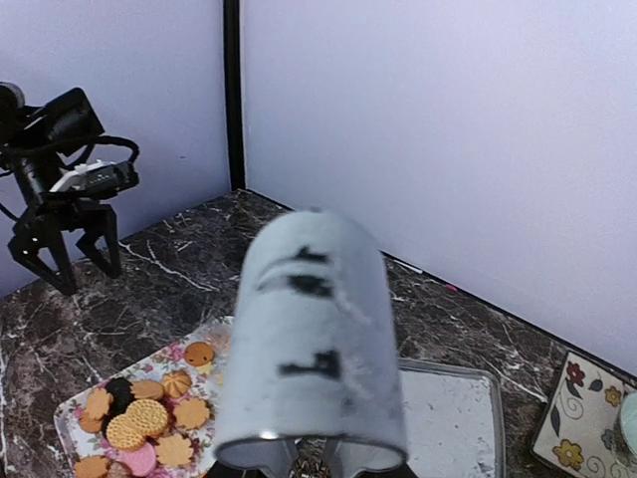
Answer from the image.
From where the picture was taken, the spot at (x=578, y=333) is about 440 mm away.
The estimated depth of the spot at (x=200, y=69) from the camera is 704 mm.
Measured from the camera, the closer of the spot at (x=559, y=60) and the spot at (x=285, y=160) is the spot at (x=559, y=60).
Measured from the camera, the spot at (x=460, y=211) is 534 mm away.
